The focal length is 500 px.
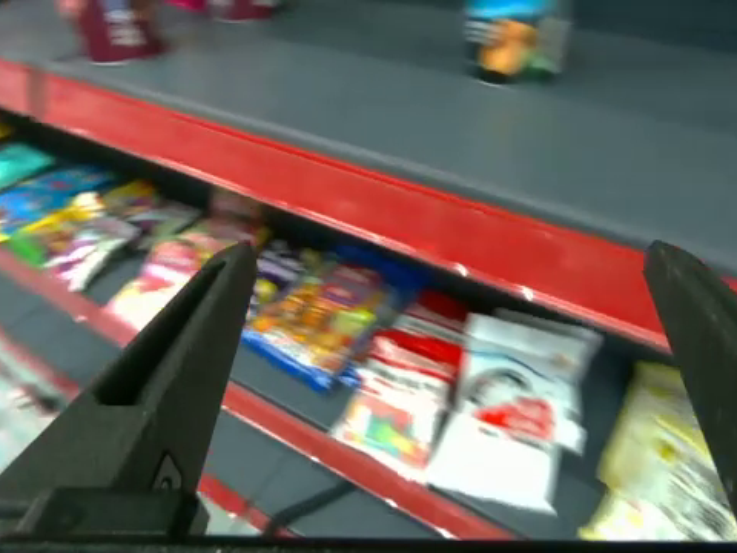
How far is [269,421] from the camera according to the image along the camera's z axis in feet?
2.220

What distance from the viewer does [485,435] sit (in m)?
0.578

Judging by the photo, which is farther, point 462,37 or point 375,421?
point 375,421

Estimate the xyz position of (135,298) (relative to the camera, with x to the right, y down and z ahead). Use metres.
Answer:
(-0.357, 0.035, 0.820)

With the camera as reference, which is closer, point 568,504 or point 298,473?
point 568,504

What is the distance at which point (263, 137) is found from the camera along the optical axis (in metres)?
0.339

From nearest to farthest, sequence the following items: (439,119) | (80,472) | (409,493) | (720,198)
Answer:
(80,472)
(720,198)
(439,119)
(409,493)

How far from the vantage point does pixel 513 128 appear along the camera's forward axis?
32.2 cm

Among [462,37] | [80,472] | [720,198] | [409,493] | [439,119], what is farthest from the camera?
[409,493]

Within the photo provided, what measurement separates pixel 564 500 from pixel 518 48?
1.540 feet

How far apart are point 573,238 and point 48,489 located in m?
0.228

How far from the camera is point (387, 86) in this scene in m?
0.385

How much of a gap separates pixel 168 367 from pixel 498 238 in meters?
0.205

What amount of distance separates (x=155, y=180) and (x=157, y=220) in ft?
0.440

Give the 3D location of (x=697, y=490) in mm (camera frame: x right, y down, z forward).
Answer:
(360, 234, 521)

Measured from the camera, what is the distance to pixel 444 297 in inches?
30.18

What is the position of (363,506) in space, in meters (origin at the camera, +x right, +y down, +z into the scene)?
(-0.006, 0.437, 0.964)

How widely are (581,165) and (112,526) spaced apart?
0.935 ft

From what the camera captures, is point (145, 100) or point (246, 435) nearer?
point (145, 100)

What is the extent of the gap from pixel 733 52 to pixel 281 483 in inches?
38.47

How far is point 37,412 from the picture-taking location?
1.211 m

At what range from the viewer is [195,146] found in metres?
0.367

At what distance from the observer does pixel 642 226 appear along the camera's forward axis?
235mm
